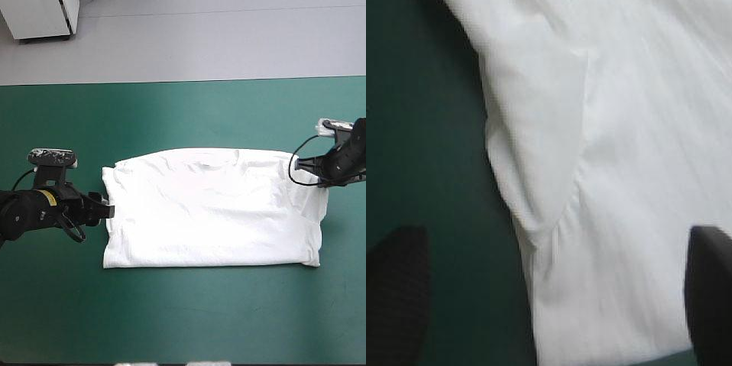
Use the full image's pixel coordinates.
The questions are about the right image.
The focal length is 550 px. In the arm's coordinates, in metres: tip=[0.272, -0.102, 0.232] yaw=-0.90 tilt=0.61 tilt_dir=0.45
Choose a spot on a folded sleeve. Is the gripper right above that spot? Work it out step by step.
Folded sleeve: pixel (534, 103)
Where the gripper would land: (514, 256)
Offset right in the picture: about 0.010 m
Offset up in the picture: about 0.076 m
Picture right, in the arm's axes = (cos(yaw), sin(yaw)) = (cos(-0.90), sin(-0.90)) = (0.622, -0.783)
Picture up, in the arm's axes = (-sin(yaw), cos(yaw)) = (0.783, 0.622)
Move = offset right * picture right + offset up * picture up = 0.010 * (0.622, -0.783) + 0.076 * (0.783, 0.622) = (0.066, 0.039) m
New position = tip + move = (0.272, -0.102) + (0.066, 0.039) = (0.338, -0.063) m
Distance to move = sqrt(0.066^2 + 0.039^2) = 0.077 m
Lined up (within 0.02 m)? 0.077 >= 0.02, so no
